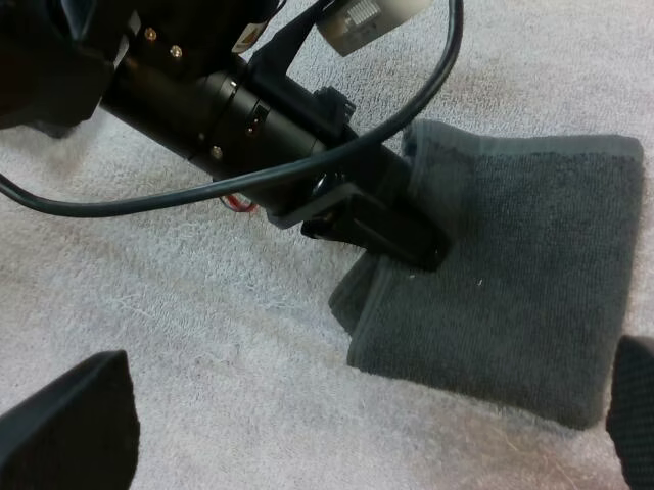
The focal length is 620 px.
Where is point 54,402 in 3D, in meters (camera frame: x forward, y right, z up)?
(0.079, -0.035, -0.019)

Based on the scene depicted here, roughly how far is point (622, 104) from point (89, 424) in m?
0.368

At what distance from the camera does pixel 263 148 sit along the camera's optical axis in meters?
0.261

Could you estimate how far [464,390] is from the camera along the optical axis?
0.332 metres

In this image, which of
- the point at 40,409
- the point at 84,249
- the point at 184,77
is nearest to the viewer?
the point at 40,409

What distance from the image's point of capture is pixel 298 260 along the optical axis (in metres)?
0.403

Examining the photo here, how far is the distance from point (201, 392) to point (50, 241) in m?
0.184

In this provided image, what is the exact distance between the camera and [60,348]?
438 mm

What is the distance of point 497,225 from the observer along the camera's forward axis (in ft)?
1.115

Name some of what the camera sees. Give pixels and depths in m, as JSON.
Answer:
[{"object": "towel", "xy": [521, 265], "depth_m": 0.333}]

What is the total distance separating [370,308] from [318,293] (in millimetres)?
60

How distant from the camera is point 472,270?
33.7 cm

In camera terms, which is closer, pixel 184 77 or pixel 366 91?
pixel 184 77

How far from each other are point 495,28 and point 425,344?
224 mm

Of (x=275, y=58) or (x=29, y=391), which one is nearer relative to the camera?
(x=275, y=58)

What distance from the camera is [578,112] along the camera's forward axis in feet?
1.236

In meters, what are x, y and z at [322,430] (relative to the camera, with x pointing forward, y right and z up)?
(0.359, -0.007, -0.101)

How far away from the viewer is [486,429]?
0.331 metres
